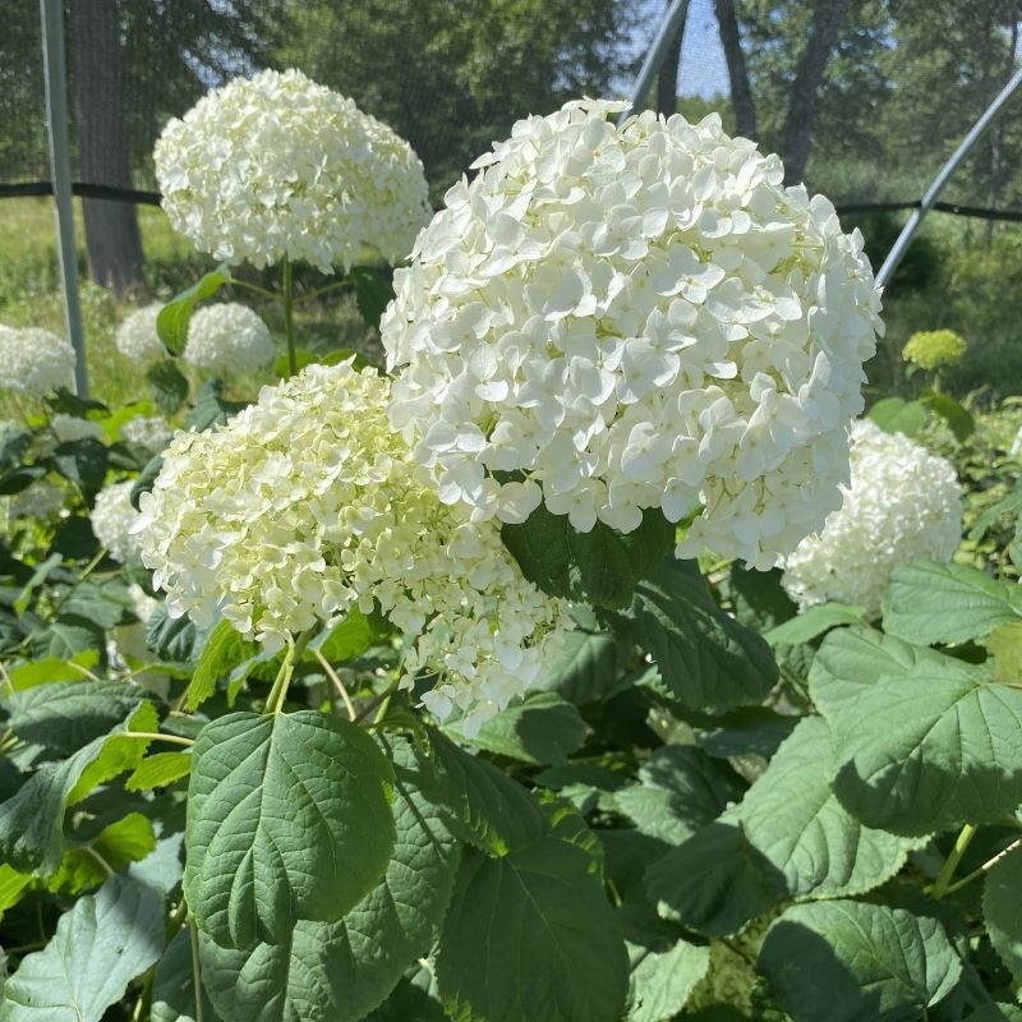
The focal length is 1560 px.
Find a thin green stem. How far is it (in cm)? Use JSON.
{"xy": [289, 314], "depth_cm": 113.8}
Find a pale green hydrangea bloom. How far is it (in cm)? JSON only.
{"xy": [341, 543], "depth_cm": 68.0}
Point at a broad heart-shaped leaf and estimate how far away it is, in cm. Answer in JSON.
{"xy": [284, 823], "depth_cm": 66.5}
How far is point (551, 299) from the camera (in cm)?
64.2
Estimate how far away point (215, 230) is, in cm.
111.9
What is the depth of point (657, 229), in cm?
63.9
